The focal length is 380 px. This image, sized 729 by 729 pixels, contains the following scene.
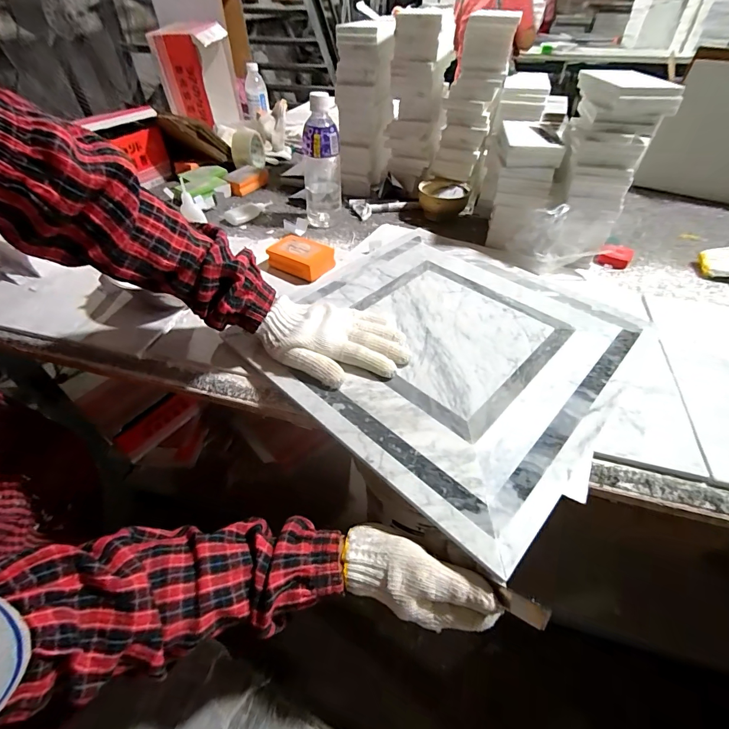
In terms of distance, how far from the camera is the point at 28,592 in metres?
0.23

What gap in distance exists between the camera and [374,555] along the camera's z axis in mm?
314

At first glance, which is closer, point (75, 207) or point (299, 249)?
point (75, 207)

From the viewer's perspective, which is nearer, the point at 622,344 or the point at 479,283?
the point at 622,344

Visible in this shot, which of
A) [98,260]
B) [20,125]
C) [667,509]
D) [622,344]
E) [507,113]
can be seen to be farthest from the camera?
[507,113]

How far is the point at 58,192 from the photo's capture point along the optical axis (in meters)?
0.26

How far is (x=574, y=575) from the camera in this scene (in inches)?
29.80

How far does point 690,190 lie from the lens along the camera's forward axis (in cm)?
82.6

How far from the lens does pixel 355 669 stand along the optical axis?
943 millimetres

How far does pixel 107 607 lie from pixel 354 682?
0.91 meters

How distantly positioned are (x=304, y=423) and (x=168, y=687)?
0.30 meters

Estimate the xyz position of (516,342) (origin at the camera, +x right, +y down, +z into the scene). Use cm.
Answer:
(18.3, -2.7, 45.5)

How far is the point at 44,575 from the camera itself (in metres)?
0.24

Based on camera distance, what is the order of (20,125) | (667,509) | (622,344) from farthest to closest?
(622,344) > (667,509) > (20,125)

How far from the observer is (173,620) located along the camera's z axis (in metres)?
0.27

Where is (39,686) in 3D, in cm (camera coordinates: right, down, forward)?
(-18.9, 18.7, 21.9)

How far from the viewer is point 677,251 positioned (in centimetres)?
64.2

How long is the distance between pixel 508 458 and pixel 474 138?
0.60 m

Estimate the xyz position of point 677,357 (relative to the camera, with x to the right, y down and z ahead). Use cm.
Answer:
(37.8, -0.8, 45.6)

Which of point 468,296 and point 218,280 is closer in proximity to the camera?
point 218,280

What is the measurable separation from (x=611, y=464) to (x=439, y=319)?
24.4 centimetres

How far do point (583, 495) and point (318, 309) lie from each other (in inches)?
12.79

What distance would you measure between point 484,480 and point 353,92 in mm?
721
